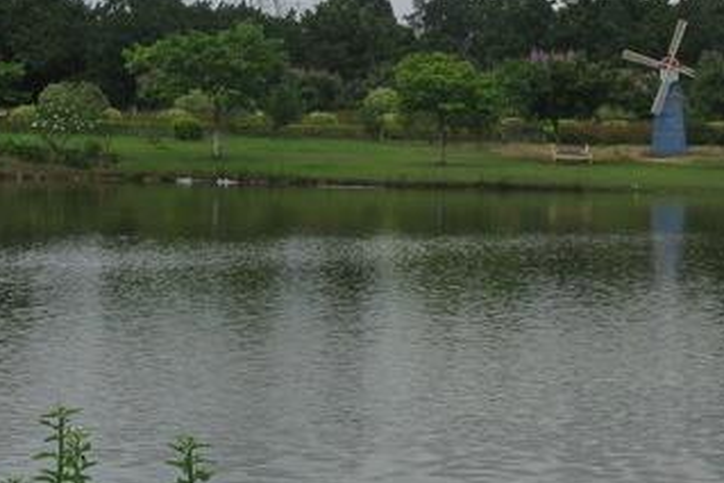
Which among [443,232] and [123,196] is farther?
[123,196]

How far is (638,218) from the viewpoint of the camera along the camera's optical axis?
194 ft

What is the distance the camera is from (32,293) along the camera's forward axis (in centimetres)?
3699

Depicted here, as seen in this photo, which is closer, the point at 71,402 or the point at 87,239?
the point at 71,402

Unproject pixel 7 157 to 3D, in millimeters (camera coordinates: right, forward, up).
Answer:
(-16258, 78367, 3882)

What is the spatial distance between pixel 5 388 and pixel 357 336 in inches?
312

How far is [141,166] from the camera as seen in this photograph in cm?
7866

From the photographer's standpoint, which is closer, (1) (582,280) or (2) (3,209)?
(1) (582,280)

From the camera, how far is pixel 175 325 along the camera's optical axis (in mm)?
32360

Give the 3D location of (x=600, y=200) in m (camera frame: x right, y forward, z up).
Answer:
(9.88, 69.16, 1.69)

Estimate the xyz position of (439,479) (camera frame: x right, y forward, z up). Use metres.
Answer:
(0.89, 19.46, -2.75)

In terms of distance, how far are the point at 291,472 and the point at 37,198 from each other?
49088 millimetres

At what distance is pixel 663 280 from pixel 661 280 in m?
0.05

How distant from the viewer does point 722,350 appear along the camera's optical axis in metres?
29.4

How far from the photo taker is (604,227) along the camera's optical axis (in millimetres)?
55318

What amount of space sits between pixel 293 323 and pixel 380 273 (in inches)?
352

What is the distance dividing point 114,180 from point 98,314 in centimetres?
4334

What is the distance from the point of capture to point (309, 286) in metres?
38.9

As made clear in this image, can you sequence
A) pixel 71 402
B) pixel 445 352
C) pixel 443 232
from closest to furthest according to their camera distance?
pixel 71 402, pixel 445 352, pixel 443 232

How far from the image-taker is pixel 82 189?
72.5 m

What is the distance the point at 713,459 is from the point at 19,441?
8682 mm

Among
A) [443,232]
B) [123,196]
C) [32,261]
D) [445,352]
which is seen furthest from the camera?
[123,196]

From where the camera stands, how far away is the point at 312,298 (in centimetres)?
3681
